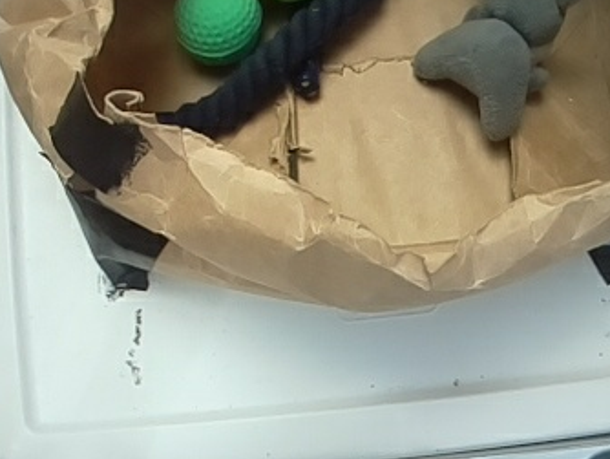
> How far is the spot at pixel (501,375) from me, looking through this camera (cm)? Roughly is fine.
27cm.
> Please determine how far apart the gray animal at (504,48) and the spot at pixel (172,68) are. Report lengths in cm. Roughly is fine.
16cm.
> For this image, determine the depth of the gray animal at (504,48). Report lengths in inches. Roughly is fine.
10in.
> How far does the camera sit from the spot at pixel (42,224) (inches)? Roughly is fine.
11in.
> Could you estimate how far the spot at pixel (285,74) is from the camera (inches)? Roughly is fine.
11in.
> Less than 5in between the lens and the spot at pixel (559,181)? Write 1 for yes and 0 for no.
0
